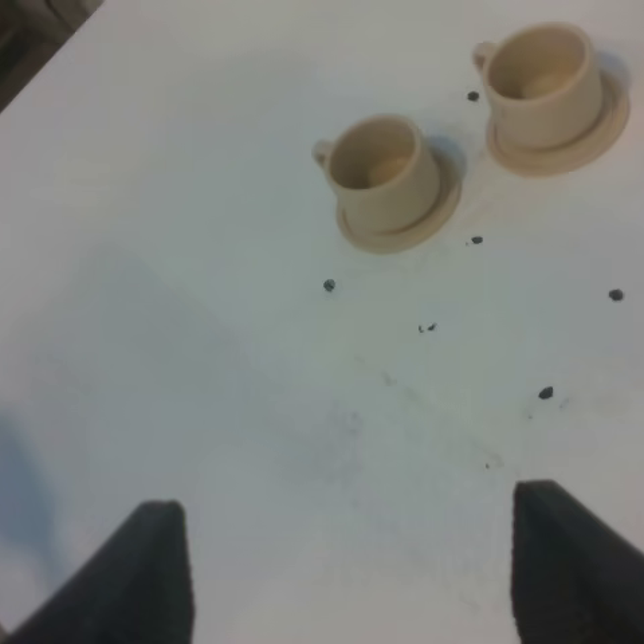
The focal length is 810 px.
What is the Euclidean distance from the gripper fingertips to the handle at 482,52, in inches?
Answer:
My estimate: 14.4 in.
